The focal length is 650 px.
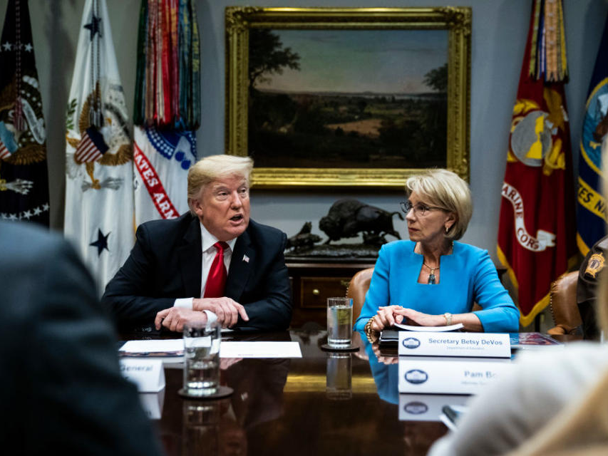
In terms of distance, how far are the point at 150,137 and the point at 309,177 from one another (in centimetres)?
122

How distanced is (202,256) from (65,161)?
8.95ft

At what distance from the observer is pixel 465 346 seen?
1938 millimetres

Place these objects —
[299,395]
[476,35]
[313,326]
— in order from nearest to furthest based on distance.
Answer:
[299,395] → [313,326] → [476,35]

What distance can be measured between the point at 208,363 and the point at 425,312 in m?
1.47

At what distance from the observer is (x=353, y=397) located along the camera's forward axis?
1551 mm

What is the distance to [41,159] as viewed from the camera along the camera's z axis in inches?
183

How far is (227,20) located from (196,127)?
0.92 meters

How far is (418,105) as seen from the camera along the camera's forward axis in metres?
4.99

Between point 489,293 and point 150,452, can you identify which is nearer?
point 150,452

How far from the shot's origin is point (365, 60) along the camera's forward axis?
5.00 m

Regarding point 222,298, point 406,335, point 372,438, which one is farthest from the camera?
point 222,298

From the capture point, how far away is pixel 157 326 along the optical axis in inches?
97.9

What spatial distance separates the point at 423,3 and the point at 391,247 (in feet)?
9.04

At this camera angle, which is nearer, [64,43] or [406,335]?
[406,335]

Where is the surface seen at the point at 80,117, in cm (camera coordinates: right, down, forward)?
(-158, -78, 461)

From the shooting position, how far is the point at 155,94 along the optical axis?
4.59 meters

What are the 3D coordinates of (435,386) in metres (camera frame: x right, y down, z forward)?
(0.32, 0.38, 1.56)

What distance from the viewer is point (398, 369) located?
172 cm

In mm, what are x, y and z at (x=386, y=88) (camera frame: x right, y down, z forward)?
(640, -1078, 5011)

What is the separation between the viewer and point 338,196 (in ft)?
16.5

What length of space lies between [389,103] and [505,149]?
0.96 m

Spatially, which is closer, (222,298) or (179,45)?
(222,298)
